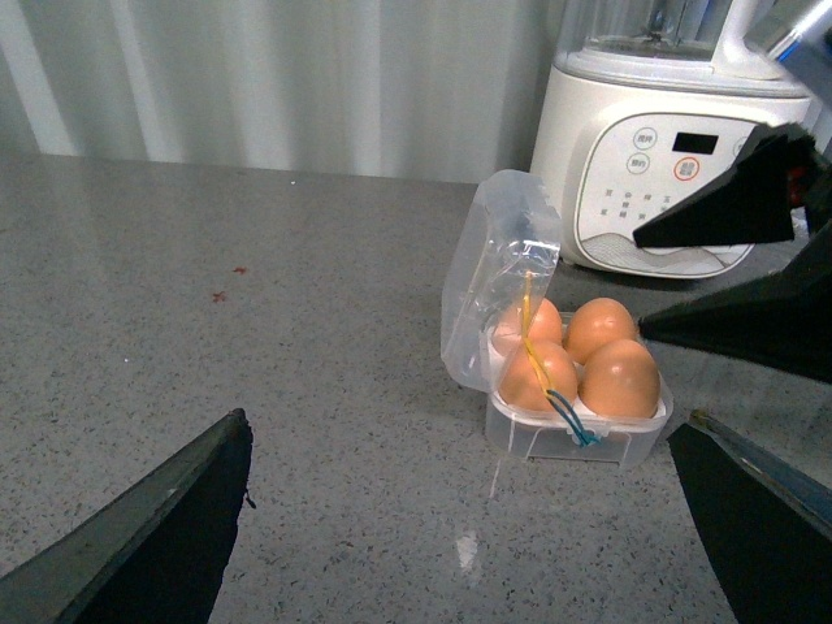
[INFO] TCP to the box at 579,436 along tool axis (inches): 4.7
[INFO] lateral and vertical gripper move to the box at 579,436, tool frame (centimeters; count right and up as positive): [+7.4, -11.3]
